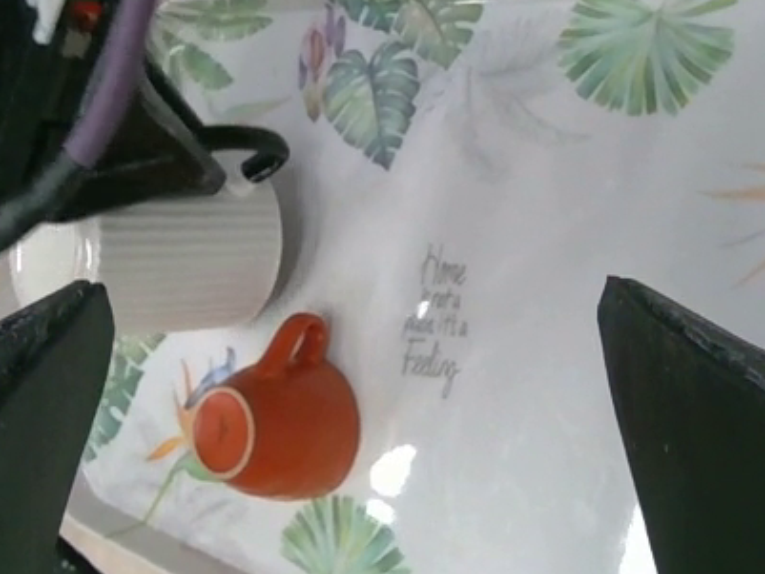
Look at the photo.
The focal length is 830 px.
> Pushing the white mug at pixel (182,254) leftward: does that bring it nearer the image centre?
no
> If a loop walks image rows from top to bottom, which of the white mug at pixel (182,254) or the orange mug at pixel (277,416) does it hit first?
the white mug
